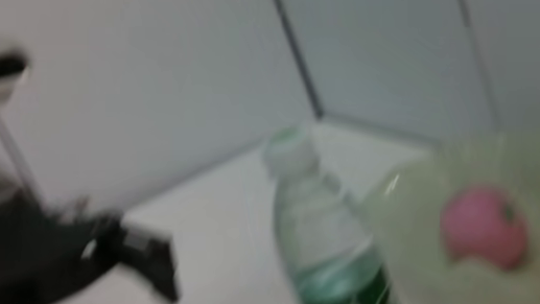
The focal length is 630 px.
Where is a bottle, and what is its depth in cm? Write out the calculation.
Pixel: (327, 256)
Edges: (280, 257), (360, 221)
Size in pixels = √((360 − 280)² + (257 − 221)²) = 88 px
True size ≈ 5.2 cm
Distance = focal length × true size ÷ size in pixels = 630 × 5.2 ÷ 88 = 37.2 cm
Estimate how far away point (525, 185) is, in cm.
55.1
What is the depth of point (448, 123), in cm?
69.3
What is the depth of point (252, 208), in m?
0.738
